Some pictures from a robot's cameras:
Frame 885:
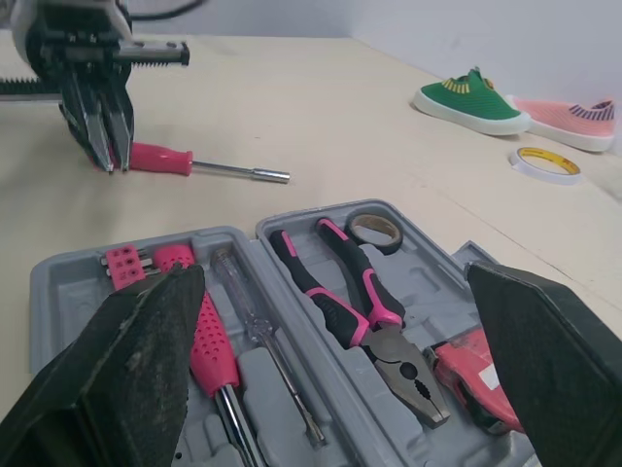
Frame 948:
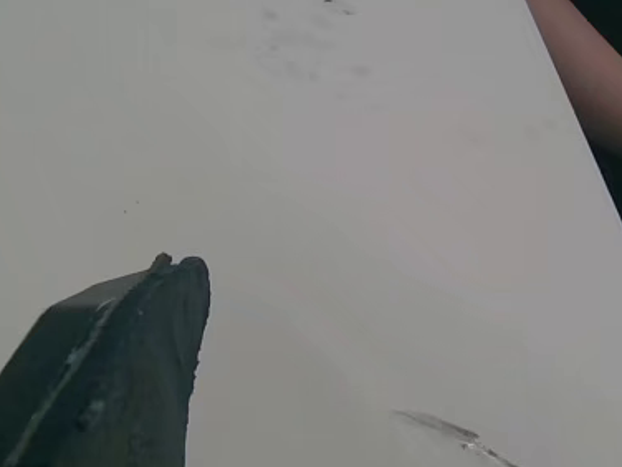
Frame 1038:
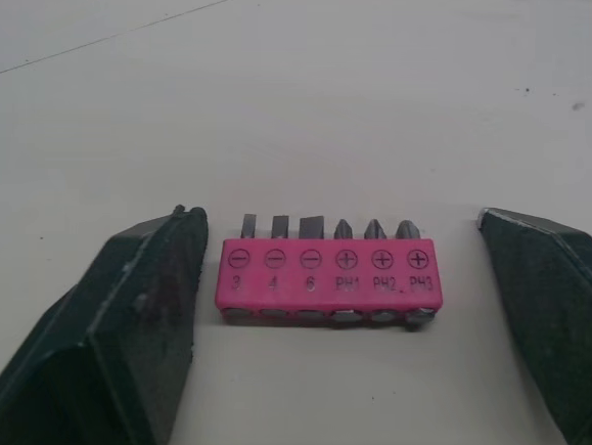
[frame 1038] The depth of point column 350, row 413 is 0.081 meters.
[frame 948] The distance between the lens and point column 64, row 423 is 0.060 meters.
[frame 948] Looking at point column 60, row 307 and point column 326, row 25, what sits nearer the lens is point column 60, row 307.
